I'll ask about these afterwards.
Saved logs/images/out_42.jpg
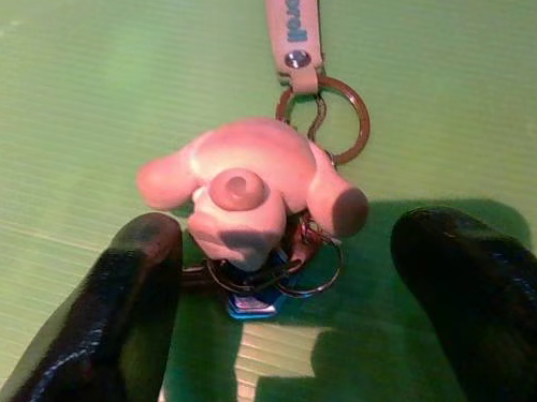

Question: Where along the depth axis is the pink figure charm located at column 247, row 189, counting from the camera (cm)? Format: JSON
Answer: {"value_cm": 9.2}

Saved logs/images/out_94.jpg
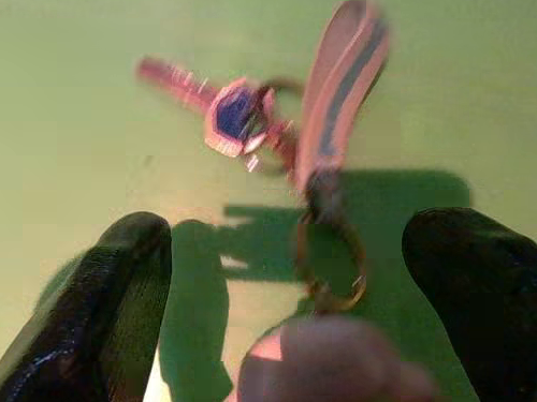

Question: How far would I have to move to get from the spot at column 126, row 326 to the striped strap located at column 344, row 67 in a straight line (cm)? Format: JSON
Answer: {"value_cm": 8.5}

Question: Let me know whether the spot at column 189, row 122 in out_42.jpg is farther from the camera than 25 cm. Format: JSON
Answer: {"value": false}

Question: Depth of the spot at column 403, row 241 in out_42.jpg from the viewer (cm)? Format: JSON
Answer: {"value_cm": 9.8}

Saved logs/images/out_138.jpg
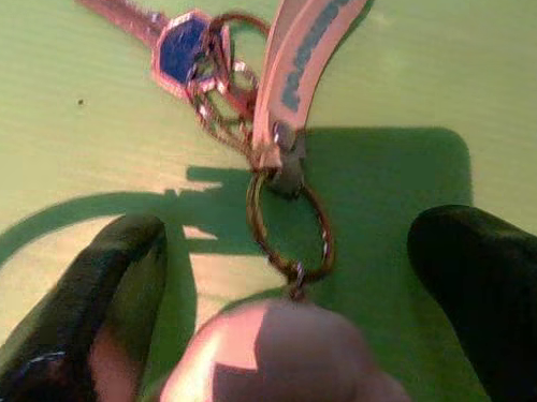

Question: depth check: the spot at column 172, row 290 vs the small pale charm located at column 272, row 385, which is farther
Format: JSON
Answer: {"value": "spot at column 172, row 290"}

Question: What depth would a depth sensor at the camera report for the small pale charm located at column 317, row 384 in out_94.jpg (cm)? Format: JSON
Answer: {"value_cm": 8.2}

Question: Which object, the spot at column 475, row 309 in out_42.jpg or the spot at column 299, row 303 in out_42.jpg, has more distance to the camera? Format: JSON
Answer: {"value": "spot at column 299, row 303 in out_42.jpg"}

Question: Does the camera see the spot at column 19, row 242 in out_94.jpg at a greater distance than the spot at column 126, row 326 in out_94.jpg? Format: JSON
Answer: {"value": true}

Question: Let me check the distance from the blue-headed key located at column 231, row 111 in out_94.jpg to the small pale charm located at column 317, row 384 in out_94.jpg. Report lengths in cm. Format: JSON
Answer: {"value_cm": 7.1}

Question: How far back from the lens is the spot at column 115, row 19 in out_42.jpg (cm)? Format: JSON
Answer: {"value_cm": 14.3}

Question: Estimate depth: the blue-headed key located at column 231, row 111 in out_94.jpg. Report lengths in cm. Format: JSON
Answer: {"value_cm": 11.8}

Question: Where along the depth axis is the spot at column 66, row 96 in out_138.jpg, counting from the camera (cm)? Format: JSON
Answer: {"value_cm": 11.1}

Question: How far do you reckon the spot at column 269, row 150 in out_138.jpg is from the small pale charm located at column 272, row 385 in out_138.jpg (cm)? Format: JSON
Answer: {"value_cm": 5.0}

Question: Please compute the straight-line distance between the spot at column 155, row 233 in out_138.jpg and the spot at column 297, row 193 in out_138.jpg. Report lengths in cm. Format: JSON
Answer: {"value_cm": 3.5}

